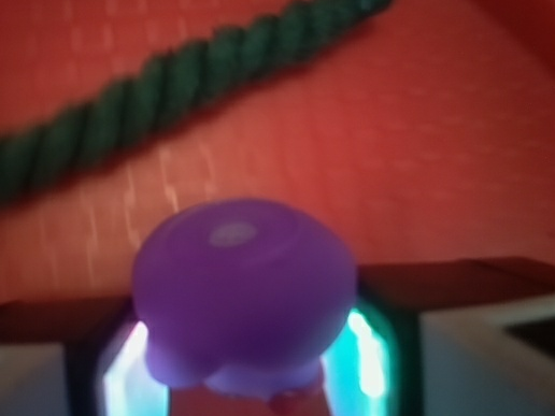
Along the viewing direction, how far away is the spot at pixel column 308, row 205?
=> 8.2 centimetres
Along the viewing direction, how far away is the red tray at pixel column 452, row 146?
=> 9.3 centimetres
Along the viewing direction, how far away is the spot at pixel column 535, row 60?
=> 10.4 centimetres
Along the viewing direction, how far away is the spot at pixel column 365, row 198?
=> 8.6 centimetres
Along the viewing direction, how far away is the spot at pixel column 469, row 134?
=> 9.5 centimetres
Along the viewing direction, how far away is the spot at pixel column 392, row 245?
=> 8.6 centimetres
